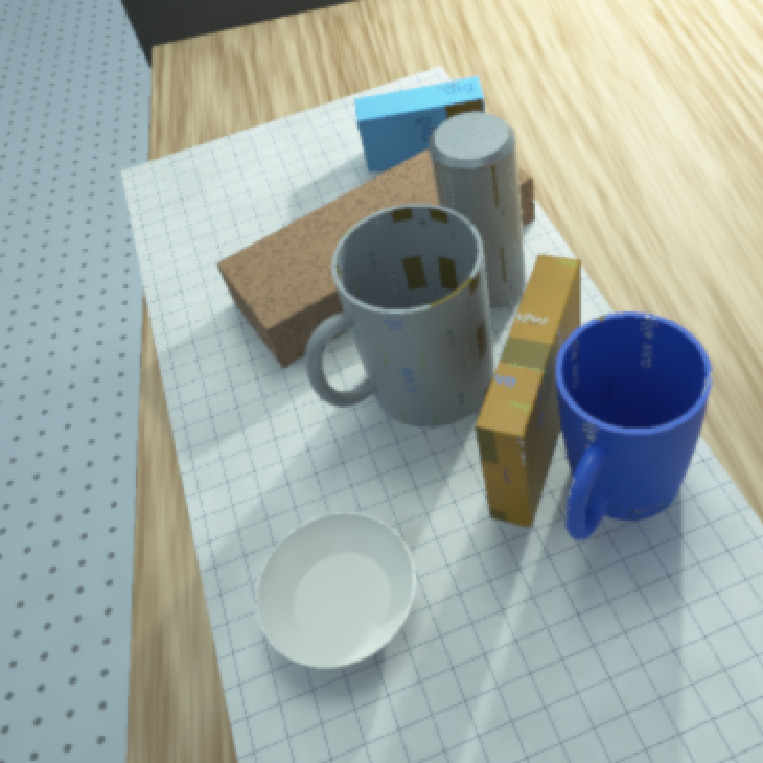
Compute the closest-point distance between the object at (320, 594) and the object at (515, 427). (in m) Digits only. 0.052
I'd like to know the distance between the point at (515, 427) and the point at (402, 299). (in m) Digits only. 0.173
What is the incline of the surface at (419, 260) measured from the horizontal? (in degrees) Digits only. 89
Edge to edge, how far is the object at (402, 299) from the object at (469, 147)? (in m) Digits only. 0.018
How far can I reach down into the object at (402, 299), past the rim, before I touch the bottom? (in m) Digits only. 0.107
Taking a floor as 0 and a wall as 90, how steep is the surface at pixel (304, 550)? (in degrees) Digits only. 47
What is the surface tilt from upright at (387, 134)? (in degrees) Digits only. 0
